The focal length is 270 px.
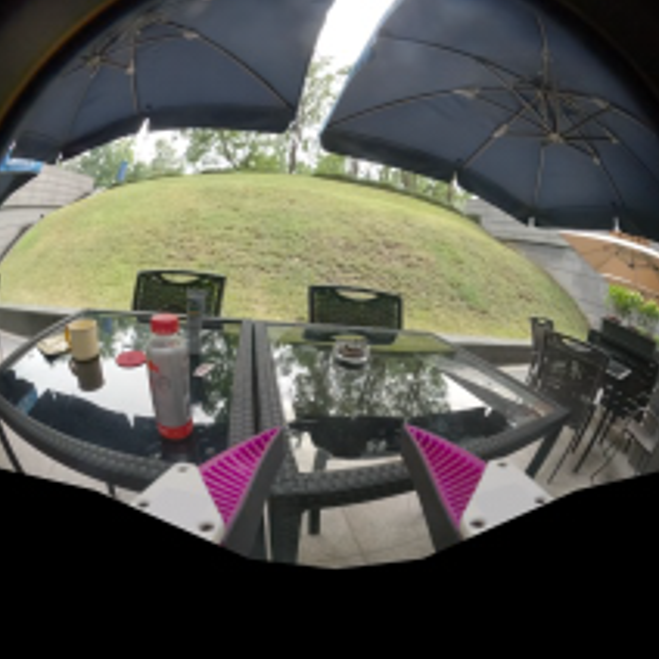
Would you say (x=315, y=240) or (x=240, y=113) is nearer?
(x=240, y=113)

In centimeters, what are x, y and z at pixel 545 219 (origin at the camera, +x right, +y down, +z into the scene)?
(242.0, -122.4, 210.7)

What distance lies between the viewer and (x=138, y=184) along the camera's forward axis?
3.665 meters

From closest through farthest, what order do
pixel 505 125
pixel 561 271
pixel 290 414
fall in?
pixel 290 414 < pixel 505 125 < pixel 561 271

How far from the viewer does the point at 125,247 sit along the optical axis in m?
3.010

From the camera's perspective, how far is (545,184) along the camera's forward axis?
1.752 m

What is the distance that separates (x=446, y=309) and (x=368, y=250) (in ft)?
5.105

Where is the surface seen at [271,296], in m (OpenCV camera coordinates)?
(-0.699, -0.395, 3.242)

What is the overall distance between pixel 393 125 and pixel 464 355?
68.23 inches

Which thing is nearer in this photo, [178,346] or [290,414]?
[178,346]

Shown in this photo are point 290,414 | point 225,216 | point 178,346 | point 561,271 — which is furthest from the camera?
point 561,271

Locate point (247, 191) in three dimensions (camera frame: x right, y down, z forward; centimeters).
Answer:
(-148.4, -245.1, 424.4)

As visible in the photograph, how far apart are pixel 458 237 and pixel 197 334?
5.926 meters

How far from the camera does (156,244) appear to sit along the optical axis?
3.195 meters

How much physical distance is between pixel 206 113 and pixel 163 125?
1.197 ft

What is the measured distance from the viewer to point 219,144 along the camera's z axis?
12.819ft

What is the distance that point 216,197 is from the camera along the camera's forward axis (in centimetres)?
397.1

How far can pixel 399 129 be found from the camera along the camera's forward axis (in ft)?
5.192

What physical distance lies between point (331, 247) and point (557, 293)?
22.649 feet

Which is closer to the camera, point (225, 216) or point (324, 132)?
point (324, 132)

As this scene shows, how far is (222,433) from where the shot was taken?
0.375 metres

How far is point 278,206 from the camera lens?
13.831 feet

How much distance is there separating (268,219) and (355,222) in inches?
59.89
